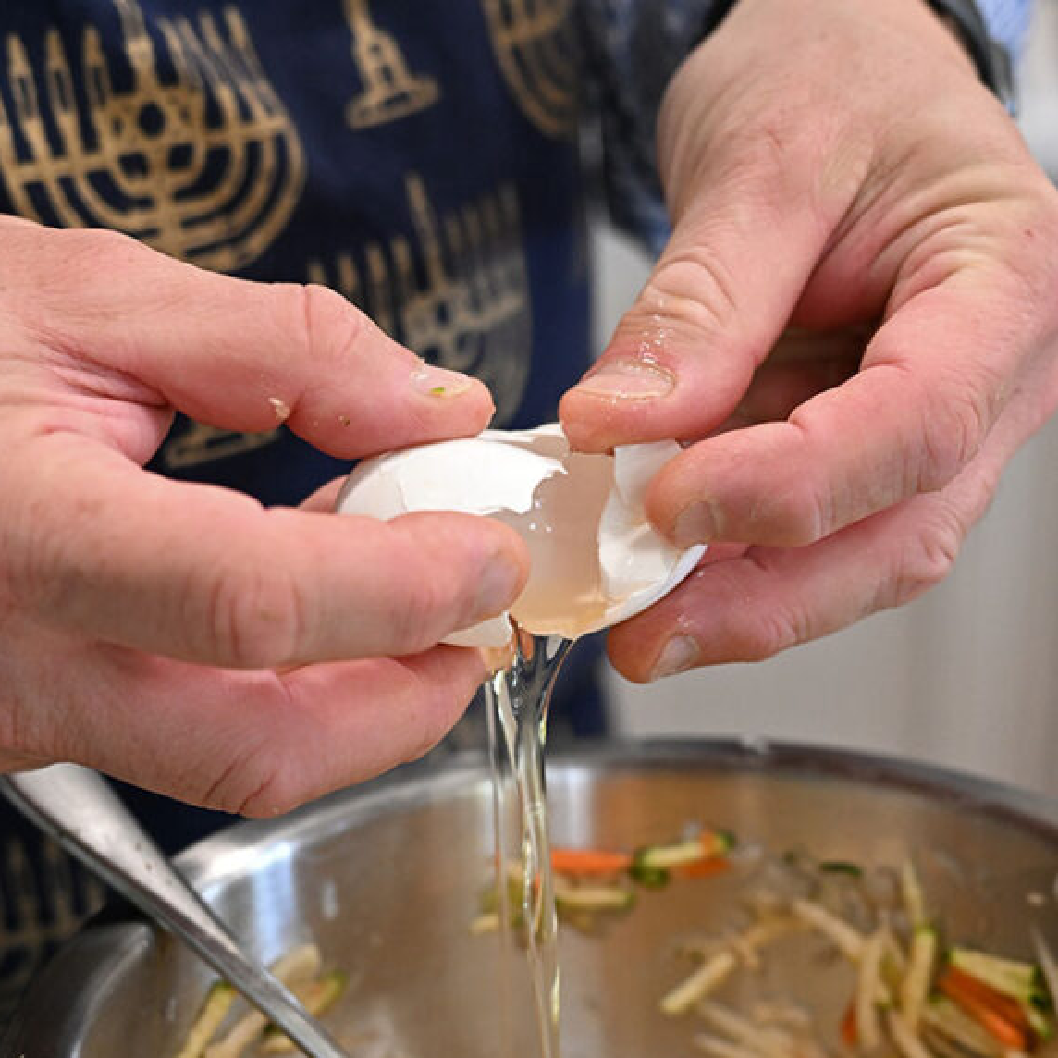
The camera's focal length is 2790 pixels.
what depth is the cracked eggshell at 502 mm
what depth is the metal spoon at 541 mm
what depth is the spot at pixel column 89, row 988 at 530 mm
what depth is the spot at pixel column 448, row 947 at 616 mm
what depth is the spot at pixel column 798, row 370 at 578 mm
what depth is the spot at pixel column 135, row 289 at 465 mm
